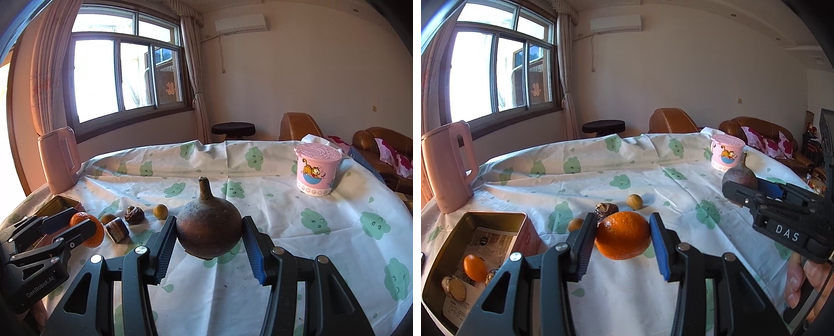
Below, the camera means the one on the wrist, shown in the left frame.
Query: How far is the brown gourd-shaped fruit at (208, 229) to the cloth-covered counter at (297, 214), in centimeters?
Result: 20.0 centimeters
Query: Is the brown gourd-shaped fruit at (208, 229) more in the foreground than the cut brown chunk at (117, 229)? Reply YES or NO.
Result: YES
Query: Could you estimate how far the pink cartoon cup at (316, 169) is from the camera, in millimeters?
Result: 237 millimeters
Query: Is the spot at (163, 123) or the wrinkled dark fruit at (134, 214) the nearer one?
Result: the wrinkled dark fruit at (134, 214)
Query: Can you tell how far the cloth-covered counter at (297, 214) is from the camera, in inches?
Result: 8.9 inches
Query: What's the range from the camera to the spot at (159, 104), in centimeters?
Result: 174.5 centimeters
